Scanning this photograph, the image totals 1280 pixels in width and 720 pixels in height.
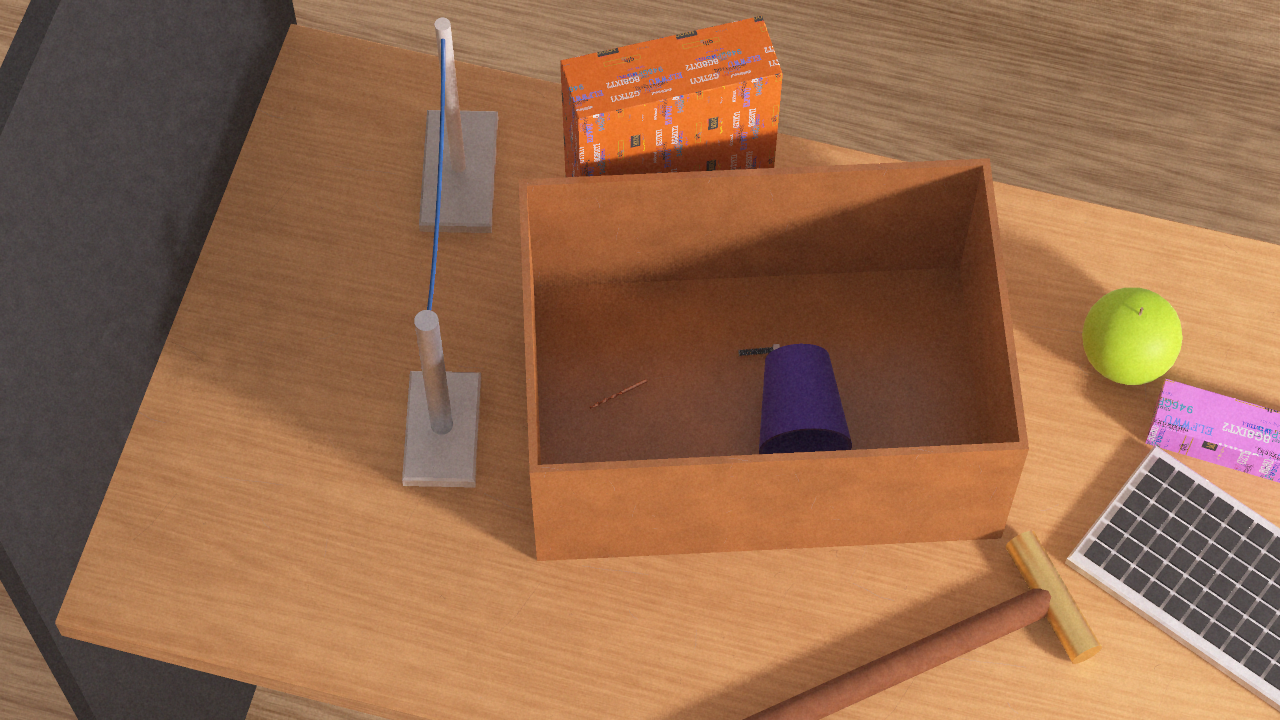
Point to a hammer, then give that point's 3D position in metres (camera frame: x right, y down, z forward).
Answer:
[957, 639], at (0.252, 0.221, 2.072)

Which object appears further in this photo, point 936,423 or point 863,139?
point 863,139

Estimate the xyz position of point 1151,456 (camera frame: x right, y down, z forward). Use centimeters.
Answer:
(42.2, 8.0, 215.8)

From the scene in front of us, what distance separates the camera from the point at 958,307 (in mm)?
2235

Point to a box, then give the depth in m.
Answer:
(674,104), 2.076 m

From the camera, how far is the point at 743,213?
215.2 cm

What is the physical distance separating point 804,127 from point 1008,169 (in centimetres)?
25.1

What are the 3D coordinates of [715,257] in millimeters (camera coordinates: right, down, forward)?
(64, -87, 2215)

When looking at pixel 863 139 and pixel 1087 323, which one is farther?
pixel 863 139

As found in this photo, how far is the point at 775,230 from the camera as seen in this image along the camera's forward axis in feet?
7.152

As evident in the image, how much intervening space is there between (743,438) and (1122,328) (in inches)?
12.78

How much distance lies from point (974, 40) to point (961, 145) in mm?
155

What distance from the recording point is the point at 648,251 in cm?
220.0

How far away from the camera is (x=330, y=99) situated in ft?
7.661

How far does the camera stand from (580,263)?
2.212 metres

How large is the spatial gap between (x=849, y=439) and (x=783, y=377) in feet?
0.242

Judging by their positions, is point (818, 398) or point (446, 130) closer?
point (818, 398)

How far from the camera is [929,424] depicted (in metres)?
2.184

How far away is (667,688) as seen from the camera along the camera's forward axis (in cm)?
207.9
